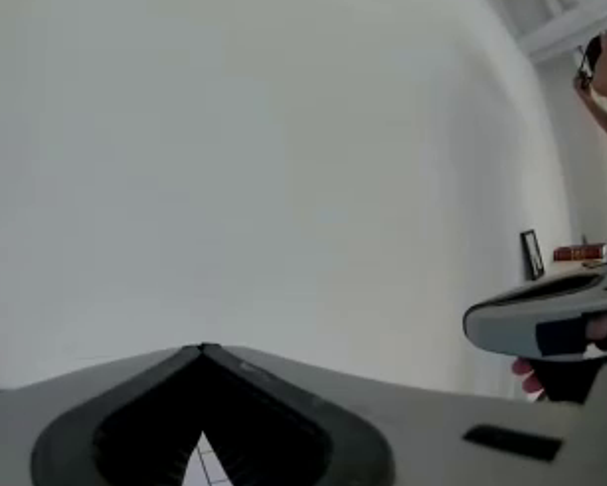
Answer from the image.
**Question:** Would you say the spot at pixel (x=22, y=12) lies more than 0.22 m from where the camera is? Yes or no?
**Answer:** yes

